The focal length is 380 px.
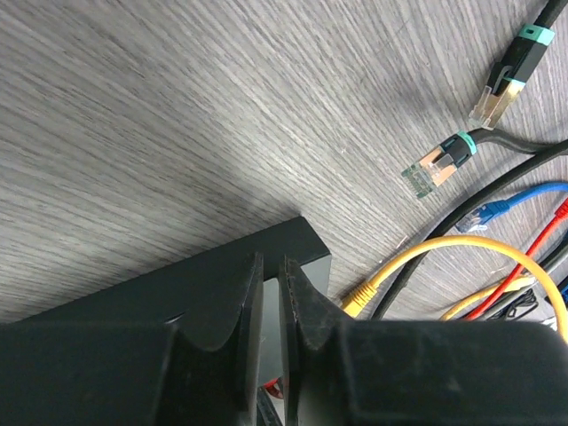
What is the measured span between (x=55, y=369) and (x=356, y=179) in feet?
0.518

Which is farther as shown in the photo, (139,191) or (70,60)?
(139,191)

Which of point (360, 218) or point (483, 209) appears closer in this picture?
point (360, 218)

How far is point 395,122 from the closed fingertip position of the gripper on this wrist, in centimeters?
8.0

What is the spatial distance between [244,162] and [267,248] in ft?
0.132

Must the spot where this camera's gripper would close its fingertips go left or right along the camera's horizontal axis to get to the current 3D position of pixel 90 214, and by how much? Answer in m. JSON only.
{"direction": "left", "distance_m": 0.057}

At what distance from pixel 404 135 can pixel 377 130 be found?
0.056ft

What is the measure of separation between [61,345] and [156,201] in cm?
10.6

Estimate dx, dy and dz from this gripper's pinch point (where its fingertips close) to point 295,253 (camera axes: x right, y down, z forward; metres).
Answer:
(0.011, -0.002, 0.010)

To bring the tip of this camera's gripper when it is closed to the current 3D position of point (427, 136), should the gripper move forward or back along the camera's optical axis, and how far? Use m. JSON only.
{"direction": "forward", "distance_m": 0.031}

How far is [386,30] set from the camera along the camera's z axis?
5.20 inches

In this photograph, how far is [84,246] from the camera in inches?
5.18

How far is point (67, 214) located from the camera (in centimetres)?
12.1

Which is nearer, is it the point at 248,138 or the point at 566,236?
the point at 248,138

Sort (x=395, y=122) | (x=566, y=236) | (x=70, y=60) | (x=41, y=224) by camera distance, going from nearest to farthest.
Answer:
1. (x=70, y=60)
2. (x=41, y=224)
3. (x=395, y=122)
4. (x=566, y=236)

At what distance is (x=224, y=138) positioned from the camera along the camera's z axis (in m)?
0.130

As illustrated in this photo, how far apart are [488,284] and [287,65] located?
1.135 feet

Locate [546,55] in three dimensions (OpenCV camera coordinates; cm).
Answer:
(12.4, -7.5, 18.2)

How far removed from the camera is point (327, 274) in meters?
0.170

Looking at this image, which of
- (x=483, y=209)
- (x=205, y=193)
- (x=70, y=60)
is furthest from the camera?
(x=483, y=209)

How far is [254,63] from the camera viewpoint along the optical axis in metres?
0.117

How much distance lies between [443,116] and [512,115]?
0.055 m

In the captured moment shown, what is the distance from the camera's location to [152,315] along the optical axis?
0.463 feet

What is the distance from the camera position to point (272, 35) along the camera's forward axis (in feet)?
0.375

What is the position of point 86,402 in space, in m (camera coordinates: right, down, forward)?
(-0.015, 0.015, 0.029)

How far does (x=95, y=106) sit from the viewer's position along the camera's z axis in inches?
4.08

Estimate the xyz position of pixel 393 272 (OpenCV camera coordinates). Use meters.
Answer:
(0.074, 0.041, 0.261)
